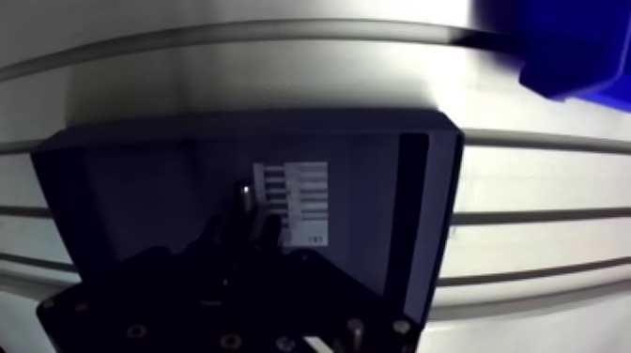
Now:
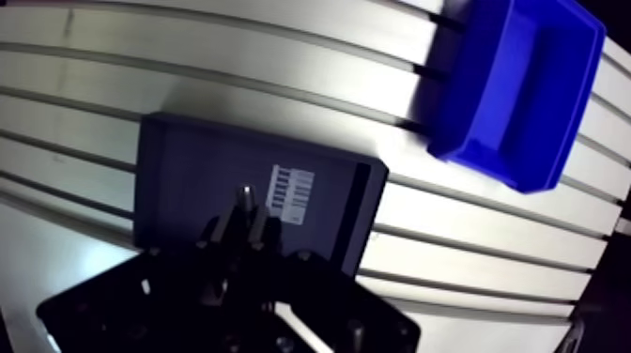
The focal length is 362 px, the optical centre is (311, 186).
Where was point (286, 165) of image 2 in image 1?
[275, 161]
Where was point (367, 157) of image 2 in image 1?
[415, 112]
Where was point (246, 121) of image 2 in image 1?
[187, 102]
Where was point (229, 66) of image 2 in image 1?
[132, 21]
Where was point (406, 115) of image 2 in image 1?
[466, 22]
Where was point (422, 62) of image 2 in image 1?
out of view
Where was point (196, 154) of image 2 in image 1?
[133, 175]
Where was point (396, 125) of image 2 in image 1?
[453, 43]
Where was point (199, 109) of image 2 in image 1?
[114, 105]
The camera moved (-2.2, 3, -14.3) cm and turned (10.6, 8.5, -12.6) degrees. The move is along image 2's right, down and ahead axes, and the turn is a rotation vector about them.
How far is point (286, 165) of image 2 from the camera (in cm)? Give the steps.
In image 1: (275, 161)
Lens distortion: small
With the camera's turn undone = (275, 161) rotated by (-10.6, -8.5, 12.6) degrees = (219, 214)
Parallax in x = 219 - 286 = -67 px
Pixels from centre = 219 - 311 = -92 px
Depth = (focal length · move right - pixels from centre · move ahead) / parallax = (362 · (-2.2) - (-92) · (-14.3)) / (-67) = (-796.4 - 1315.6) / (-67) = -2112 / (-67) = 31.5 cm
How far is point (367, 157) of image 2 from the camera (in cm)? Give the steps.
In image 1: (415, 112)
Lens distortion: small
With the camera's turn undone = (415, 112) rotated by (-10.6, -8.5, 12.6) degrees = (364, 198)
Parallax in y = 198 - 157 = 41 px
Pixels from centre = 198 - 186 = 12 px
Depth = (focal length · move down - pixels from centre · move ahead) / parallax = (362 · 3 - 12 · (-14.3)) / 41 = (1086 - (-171.6)) / 41 = 1257.6 / 41 = 30.7 cm
